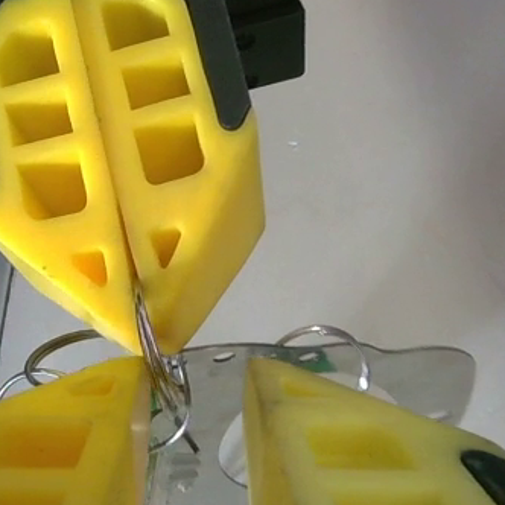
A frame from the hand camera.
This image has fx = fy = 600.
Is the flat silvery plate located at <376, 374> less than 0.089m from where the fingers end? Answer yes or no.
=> no
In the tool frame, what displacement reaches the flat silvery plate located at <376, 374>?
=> 0.084m to the right, 0.136m down and 0.137m forward
